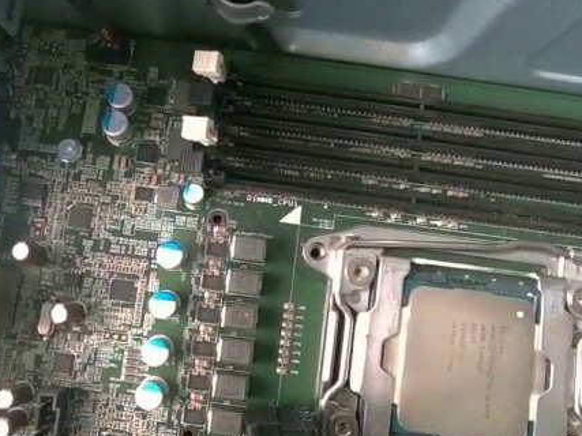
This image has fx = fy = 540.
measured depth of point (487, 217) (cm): 18.0
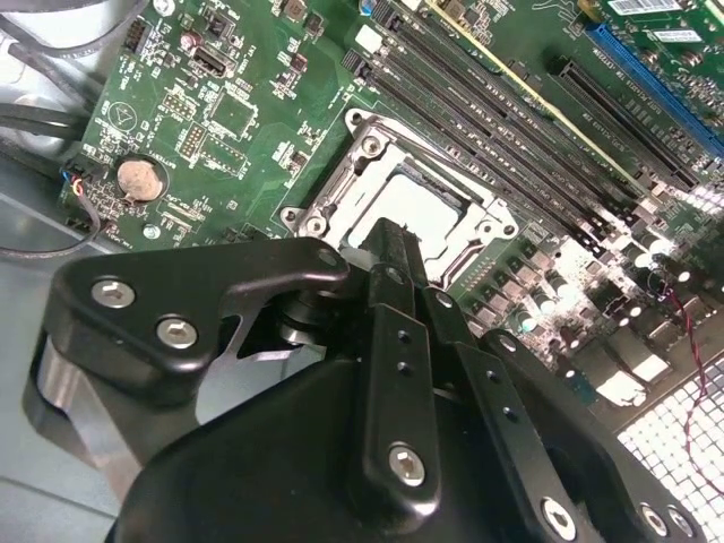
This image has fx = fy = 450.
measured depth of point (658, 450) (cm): 22.7
